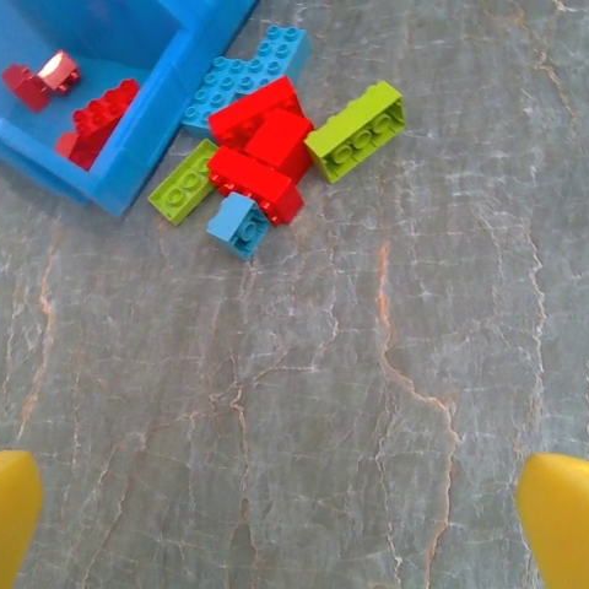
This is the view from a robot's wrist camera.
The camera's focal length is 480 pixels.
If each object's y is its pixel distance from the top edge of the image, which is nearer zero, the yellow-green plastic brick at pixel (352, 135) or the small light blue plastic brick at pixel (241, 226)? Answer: the yellow-green plastic brick
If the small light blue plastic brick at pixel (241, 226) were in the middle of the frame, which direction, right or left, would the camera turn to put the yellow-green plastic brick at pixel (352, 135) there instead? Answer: right
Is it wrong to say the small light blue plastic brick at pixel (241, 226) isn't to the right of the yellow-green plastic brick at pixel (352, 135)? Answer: no
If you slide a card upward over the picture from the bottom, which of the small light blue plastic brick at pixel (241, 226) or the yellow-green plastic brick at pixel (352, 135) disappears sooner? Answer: the small light blue plastic brick
